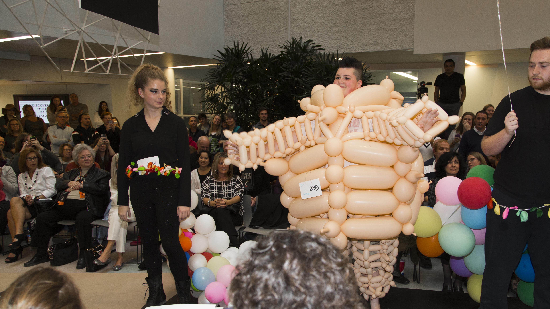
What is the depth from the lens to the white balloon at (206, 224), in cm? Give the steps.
Edge pixels: (194, 226), (215, 226)
True span across the view ≈ 17.2 cm
Span in the image = 215 - 194 = 21 px
Focal length ≈ 410 px
Depth = focal length * true span / span in the image = 410 * 17.2 / 21 = 335.8 cm
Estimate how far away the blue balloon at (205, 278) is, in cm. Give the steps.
Edge pixels: (193, 286), (211, 271)
True span across the view ≈ 16.2 cm
Span in the image = sqrt((211 - 193)^2 + (286 - 271)^2) = 23 px
Depth = focal length * true span / span in the image = 410 * 16.2 / 23 = 288.8 cm
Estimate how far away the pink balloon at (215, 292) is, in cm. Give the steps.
Edge pixels: (215, 281), (215, 303)
True span across the view ≈ 14.0 cm
Span in the image = 303 - 281 = 22 px
Depth = focal length * true span / span in the image = 410 * 14.0 / 22 = 260.9 cm
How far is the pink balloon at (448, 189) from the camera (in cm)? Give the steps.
Edge pixels: (448, 176), (448, 205)
True span across the view ≈ 20.5 cm
Span in the image = 205 - 176 = 29 px
Depth = focal length * true span / span in the image = 410 * 20.5 / 29 = 289.8 cm
